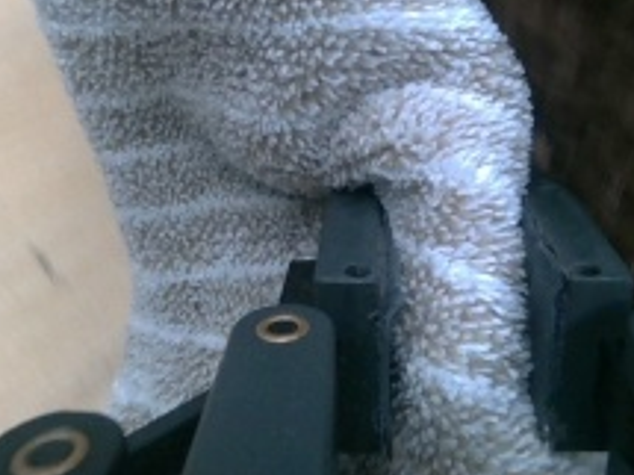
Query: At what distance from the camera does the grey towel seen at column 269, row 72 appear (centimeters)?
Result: 10.2 cm from the camera.
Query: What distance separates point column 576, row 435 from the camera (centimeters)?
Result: 8.1 cm from the camera.
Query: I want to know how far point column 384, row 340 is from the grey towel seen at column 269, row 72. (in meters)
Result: About 0.047 m.
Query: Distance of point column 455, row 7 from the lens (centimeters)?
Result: Roughly 9.2 cm from the viewpoint.
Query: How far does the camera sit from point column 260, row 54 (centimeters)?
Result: 10.2 cm, roughly.
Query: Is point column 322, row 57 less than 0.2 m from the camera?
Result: yes
